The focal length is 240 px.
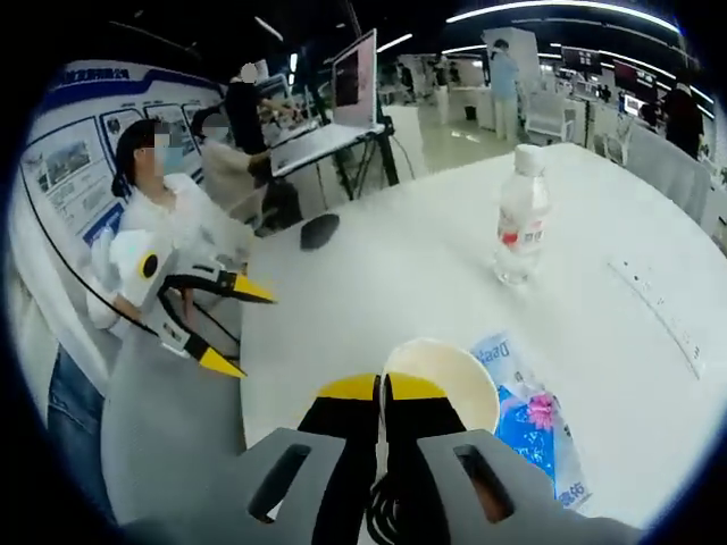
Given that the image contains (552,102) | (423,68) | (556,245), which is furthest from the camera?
(423,68)

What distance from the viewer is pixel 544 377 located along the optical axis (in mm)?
186

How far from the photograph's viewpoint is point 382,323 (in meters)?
0.291

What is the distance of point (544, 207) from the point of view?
0.647 ft

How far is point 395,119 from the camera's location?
168.5 cm

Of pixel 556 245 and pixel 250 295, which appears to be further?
pixel 556 245

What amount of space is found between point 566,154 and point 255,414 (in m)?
1.024

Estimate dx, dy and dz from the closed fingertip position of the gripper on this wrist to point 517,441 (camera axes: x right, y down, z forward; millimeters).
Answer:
(102, 86, 2)

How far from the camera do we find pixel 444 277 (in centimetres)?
32.1

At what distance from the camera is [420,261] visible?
353 mm

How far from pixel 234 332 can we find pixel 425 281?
0.302 m

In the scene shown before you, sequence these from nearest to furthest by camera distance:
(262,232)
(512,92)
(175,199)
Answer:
(175,199)
(262,232)
(512,92)

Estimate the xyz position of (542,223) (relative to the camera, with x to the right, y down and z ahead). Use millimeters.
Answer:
(174, -45, 207)

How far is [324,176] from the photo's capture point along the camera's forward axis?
1.642 meters

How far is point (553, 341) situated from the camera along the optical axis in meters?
0.211

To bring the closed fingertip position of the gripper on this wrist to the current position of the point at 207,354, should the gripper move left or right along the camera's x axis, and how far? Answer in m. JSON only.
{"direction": "left", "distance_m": 0.174}

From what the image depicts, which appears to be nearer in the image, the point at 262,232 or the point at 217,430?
the point at 217,430

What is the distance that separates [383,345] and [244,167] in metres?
1.468

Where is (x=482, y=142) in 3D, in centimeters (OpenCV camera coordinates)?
(153.8, -180.5, 295.0)

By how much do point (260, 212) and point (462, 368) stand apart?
1525 mm

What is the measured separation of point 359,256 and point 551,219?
361mm

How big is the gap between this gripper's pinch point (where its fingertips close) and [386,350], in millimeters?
141

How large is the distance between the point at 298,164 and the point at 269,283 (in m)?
0.247

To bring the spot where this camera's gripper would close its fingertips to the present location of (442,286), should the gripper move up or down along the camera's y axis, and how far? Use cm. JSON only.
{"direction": "up", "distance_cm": 2.7}

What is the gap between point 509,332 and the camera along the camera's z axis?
238 mm

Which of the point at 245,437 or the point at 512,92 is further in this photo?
the point at 512,92

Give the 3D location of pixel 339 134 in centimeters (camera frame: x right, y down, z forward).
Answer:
(-9.3, -32.2, 52.3)
